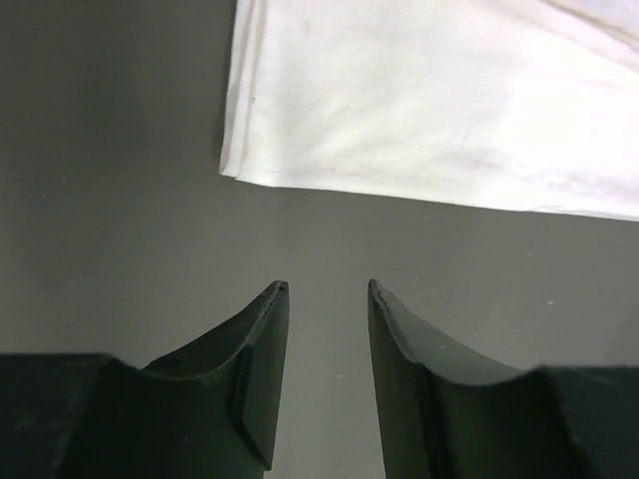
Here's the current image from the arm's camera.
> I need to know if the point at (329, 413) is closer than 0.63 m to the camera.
yes
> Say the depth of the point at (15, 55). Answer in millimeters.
155
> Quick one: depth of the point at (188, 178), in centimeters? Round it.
20
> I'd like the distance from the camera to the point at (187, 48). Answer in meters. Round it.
0.17
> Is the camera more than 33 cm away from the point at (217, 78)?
no
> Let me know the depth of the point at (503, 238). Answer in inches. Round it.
11
